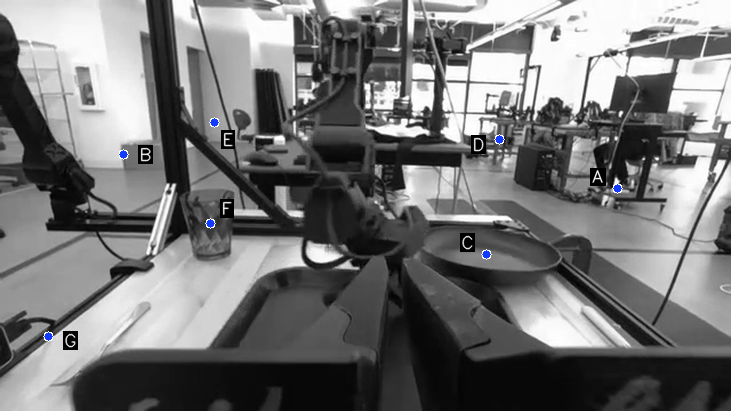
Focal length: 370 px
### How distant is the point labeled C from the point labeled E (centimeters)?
523 centimeters

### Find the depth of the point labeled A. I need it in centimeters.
419 centimeters

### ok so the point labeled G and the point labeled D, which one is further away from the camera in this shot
The point labeled D

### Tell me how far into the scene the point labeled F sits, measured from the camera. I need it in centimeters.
65 centimeters

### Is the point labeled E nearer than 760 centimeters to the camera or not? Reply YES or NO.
YES

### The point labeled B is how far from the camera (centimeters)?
482 centimeters

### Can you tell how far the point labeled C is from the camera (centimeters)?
73 centimeters

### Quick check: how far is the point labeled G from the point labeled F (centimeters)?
27 centimeters

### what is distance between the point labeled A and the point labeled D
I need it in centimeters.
167 centimeters

